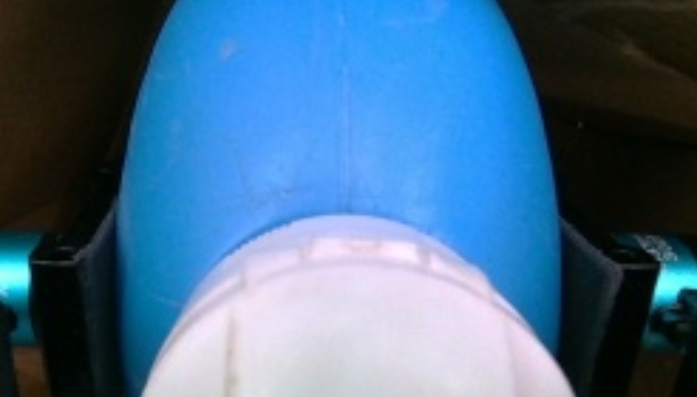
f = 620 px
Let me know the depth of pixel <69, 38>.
From the lens, pixel <69, 38> is about 14.3 cm away.
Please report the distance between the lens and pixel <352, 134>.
Relative to the camera, pixel <352, 134> sits at a depth of 7.3 cm.
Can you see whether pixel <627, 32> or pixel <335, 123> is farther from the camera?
Of pixel <627, 32> and pixel <335, 123>, the more remote from the camera is pixel <627, 32>.
